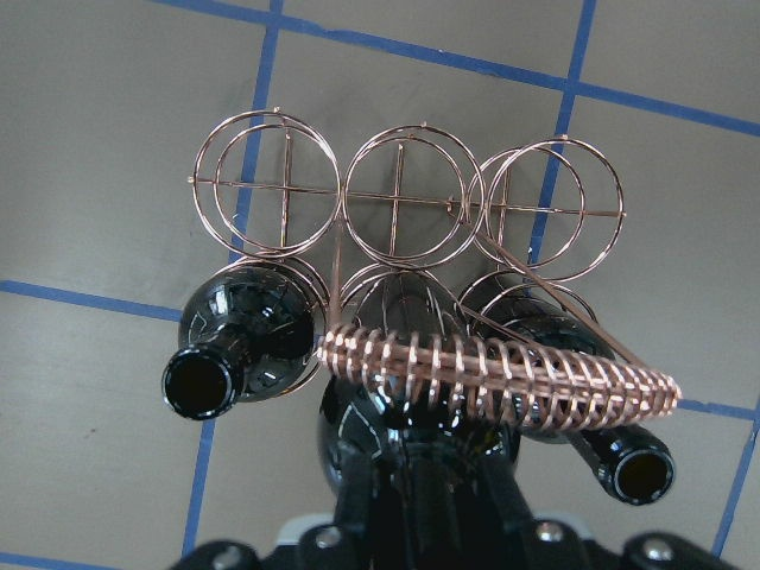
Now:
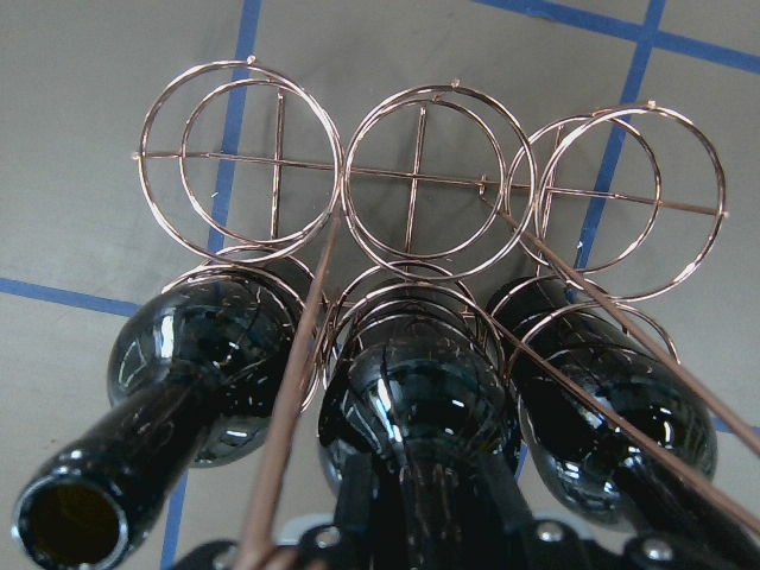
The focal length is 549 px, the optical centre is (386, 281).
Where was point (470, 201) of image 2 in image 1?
[441, 217]
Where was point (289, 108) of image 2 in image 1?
[295, 146]
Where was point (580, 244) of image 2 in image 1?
[530, 249]
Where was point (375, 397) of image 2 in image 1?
moved
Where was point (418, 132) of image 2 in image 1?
[398, 164]
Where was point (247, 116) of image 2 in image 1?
[261, 154]
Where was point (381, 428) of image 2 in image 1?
moved
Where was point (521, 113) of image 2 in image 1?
[475, 146]
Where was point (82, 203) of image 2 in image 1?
[126, 225]
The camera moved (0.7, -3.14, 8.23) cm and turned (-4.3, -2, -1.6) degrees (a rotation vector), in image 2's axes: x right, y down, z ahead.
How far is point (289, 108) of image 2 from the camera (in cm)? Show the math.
Match in image 1: (295, 146)
Lens distortion: small
Without the rotation = (295, 146) rotated by (4.3, 2, 1.6) degrees = (317, 100)
Shift in x = 317 - 289 = 28 px
Pixels from centre = 317 - 386 = -69 px
Depth = (focal length × move right - pixels from centre × move ahead) / shift = (549 × 0.7 - (-69) × 8.23) / 28 = (384.3 - (-567.87)) / 28 = 952.17 / 28 = 34.0 cm
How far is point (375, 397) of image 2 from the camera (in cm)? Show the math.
Match in image 1: it moved, so can't triangulate
Depth by eye ≈ 17.6 cm
